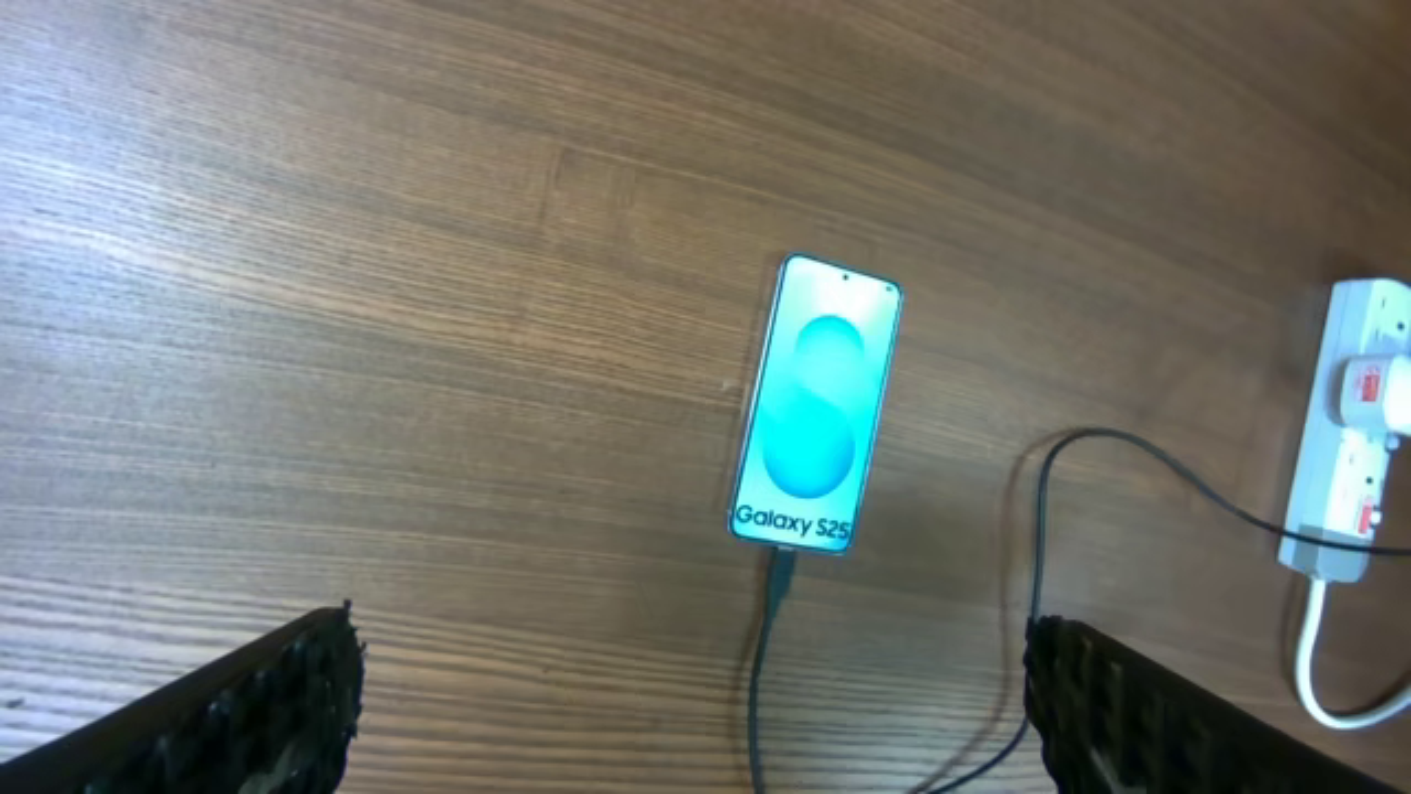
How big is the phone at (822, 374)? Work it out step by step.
Real span: about 14.5 cm
Endpoints: (787, 545), (844, 268)
Span in the image = sqrt((844 - 787)^2 + (545 - 268)^2) = 283 px
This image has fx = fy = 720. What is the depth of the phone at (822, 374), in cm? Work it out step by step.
Distance = focal length * real span / span in the image = 720 * 14.5 / 283 = 36.9 cm
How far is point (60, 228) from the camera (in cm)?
27.3
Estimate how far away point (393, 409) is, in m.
0.313
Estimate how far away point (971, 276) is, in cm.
40.4
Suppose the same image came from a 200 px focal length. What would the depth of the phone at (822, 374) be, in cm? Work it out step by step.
Distance = focal length * real span / span in the image = 200 * 14.5 / 283 = 10.2 cm
